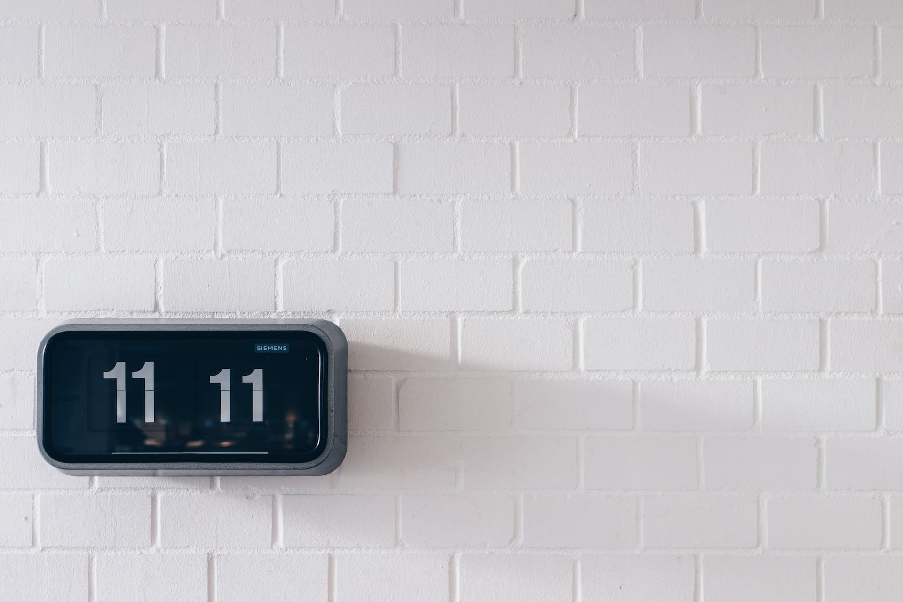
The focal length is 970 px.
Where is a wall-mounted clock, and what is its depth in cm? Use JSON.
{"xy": [194, 396], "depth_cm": 189.9}
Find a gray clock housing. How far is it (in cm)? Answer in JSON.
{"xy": [219, 468], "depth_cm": 188.7}
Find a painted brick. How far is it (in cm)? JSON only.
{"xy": [400, 463], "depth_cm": 204.5}
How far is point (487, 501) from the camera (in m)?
2.047
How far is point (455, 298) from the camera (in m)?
2.047
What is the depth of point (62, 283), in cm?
204.8
